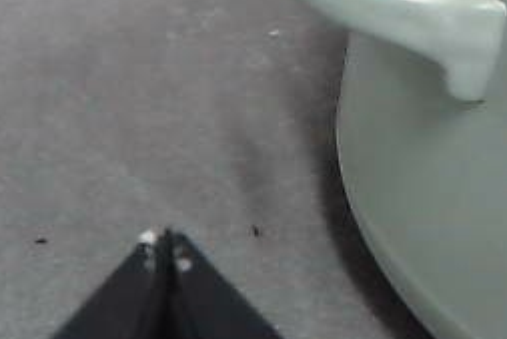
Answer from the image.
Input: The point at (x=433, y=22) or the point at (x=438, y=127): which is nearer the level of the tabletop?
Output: The point at (x=438, y=127) is lower.
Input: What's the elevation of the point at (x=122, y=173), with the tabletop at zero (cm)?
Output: Its height is 0.0 cm.
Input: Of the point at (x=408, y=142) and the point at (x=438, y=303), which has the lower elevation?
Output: It's the point at (x=438, y=303).
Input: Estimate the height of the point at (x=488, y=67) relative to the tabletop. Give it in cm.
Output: Its height is 10.7 cm.
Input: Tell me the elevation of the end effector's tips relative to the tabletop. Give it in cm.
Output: The drop is 11.6 cm.
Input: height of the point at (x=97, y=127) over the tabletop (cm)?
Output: Its height is 0.0 cm.
